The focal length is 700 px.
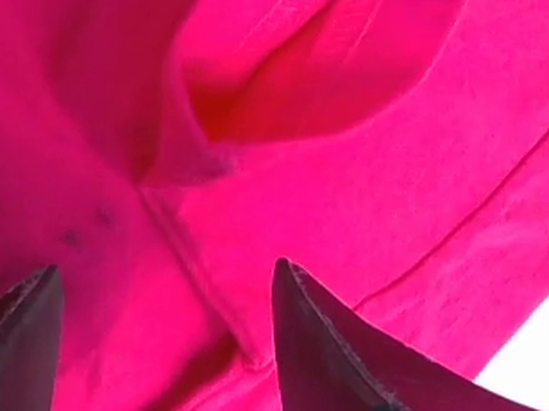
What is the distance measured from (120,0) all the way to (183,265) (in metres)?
0.063

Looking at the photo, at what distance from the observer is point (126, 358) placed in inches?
6.34

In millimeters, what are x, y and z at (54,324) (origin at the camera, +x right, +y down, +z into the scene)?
(-43, 23, 132)

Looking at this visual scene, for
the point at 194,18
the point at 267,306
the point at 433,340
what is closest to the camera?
the point at 194,18

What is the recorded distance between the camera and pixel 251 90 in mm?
151

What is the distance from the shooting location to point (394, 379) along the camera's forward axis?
90mm

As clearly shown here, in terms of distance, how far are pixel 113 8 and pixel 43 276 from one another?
56 millimetres

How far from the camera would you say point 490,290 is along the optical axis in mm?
255

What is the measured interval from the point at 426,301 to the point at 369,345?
13.3 cm

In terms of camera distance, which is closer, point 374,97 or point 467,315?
point 374,97

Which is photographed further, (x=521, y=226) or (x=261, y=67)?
(x=521, y=226)

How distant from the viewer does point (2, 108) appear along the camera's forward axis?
128 millimetres

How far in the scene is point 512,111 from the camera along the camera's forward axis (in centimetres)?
23.6

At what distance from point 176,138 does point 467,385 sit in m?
0.071

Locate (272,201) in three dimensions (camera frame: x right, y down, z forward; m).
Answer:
(-0.001, -0.001, 0.179)

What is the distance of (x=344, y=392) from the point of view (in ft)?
0.300

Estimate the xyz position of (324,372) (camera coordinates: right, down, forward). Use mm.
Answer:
(7, 24, 102)

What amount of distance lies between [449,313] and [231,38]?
139mm

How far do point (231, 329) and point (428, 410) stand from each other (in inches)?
4.05

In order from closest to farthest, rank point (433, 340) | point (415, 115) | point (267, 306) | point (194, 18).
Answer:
point (194, 18)
point (267, 306)
point (415, 115)
point (433, 340)

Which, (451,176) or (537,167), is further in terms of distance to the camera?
(537,167)

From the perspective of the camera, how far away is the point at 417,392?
0.283 feet

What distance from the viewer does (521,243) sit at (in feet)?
0.854
